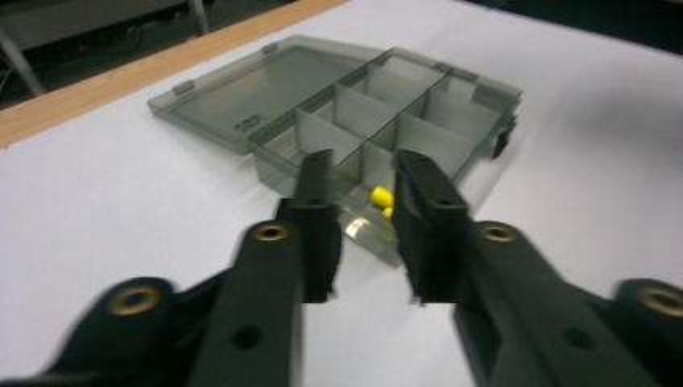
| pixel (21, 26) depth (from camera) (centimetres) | 127.9 |
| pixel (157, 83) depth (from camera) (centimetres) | 36.1 |
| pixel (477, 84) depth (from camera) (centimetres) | 31.5 |
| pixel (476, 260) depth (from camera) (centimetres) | 7.2 |
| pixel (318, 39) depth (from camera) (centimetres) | 42.9 |
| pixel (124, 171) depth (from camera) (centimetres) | 27.3 |
